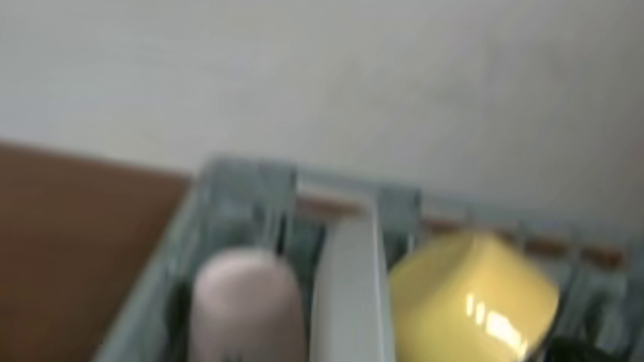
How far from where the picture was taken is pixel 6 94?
2.090 feet

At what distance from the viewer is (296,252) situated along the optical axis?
534 mm

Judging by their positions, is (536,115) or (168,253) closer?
(168,253)

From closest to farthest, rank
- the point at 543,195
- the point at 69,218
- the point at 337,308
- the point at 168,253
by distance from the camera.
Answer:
the point at 337,308
the point at 168,253
the point at 69,218
the point at 543,195

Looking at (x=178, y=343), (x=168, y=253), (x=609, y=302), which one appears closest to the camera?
(x=168, y=253)

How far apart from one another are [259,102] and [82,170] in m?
0.201

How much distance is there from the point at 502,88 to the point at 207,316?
399mm

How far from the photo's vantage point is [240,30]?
1.973ft

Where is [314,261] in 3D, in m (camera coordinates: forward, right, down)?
(0.537, -0.009, 0.066)

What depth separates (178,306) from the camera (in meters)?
0.404

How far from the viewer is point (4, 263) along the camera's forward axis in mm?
481

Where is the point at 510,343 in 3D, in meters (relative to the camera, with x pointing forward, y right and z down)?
(0.354, 0.096, 0.084)

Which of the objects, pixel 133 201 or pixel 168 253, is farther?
pixel 133 201

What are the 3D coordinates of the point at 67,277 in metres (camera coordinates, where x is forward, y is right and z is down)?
(0.483, -0.202, 0.077)

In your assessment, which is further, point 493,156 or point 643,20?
point 493,156

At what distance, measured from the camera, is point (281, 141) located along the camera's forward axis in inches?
25.55

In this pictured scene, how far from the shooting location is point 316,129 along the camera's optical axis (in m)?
0.642

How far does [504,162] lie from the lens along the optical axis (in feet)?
2.134

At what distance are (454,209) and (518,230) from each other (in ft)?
0.160

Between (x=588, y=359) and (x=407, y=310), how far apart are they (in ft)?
0.923

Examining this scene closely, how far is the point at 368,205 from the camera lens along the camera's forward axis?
0.509m

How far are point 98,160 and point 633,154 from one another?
0.532 metres

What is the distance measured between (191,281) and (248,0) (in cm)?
28.2
